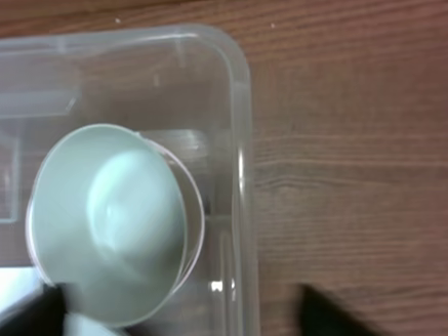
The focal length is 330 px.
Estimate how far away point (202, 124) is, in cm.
26.7
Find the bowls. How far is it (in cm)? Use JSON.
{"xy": [114, 217], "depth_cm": 25.5}
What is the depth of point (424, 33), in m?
0.270
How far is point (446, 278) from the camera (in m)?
0.252
